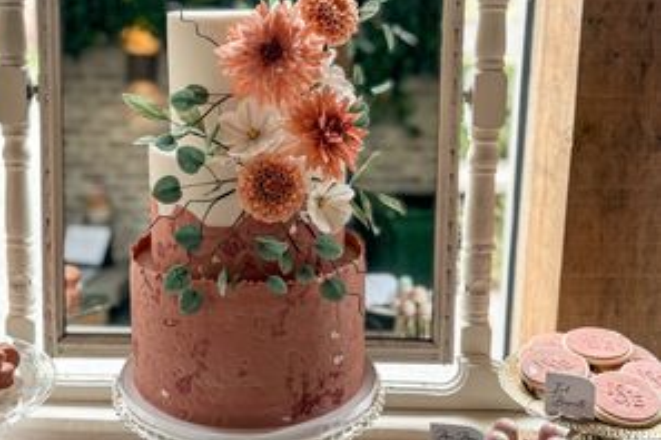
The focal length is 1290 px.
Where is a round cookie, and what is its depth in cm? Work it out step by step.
Pixel: (548, 365)
Endpoints: (521, 370), (584, 358)
Size in pixels = sqrt((584 - 521)**2 + (370 - 358)**2) = 64 px
True size ~ 7.2 cm
Depth = focal length * true size / size in pixels = 1290 * 7.2 / 64 = 145.1 cm
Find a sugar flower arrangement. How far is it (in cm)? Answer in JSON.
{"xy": [277, 123], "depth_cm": 130.1}
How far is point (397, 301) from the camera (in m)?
1.674
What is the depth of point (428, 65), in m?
1.671
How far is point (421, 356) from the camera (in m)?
1.633
